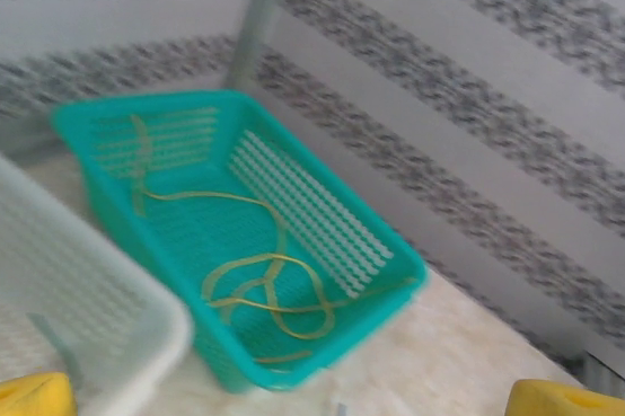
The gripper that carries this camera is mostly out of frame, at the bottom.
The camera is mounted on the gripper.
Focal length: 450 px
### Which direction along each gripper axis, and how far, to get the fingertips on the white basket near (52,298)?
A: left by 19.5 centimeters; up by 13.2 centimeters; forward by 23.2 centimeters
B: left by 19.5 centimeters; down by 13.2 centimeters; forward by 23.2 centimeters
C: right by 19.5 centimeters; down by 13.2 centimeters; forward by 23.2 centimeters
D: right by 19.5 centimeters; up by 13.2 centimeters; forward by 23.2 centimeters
B

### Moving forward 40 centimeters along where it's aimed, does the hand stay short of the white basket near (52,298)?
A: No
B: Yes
A

